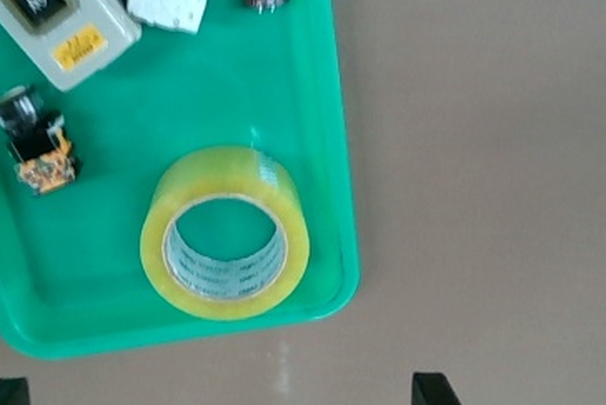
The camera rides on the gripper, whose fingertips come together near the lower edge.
how far ahead along the gripper direction is the tape at <210, 287>
Answer in a sentence.
The tape at <210, 287> is 27.8 cm ahead.
Align with the tape at <210, 287>: left or right? Tell me briefly.
Left, that's it.
what is distance of the green tray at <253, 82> to the camera
Answer in a sentence.
It's about 43.3 cm away.
Operator question: how far should I jog the arm left/right and up/down to center on the green tray? Tell me briefly.
Just 0.2 cm to the right and 7.9 cm up.
